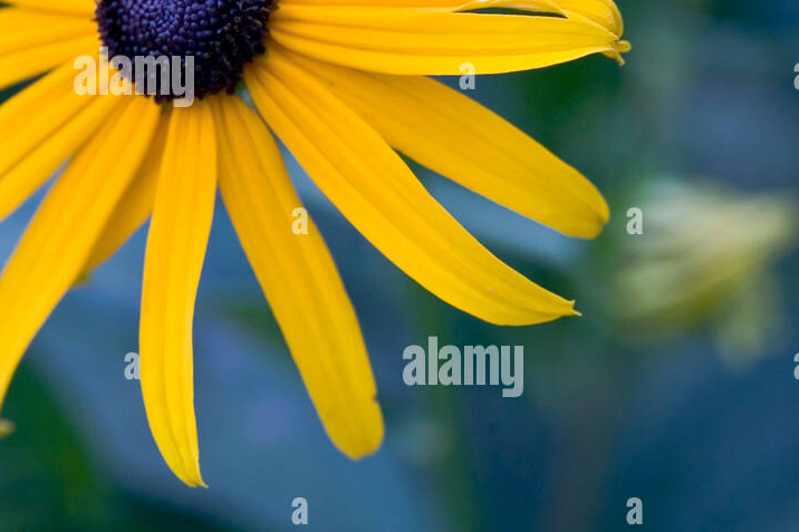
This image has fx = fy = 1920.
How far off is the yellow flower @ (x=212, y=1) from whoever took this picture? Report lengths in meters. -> 0.170 m
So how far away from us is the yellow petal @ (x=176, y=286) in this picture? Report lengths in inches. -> 6.5 in
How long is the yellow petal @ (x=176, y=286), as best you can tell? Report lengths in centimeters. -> 3.1 cm
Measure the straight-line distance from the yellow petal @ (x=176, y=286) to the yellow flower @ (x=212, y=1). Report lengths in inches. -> 1.0 in
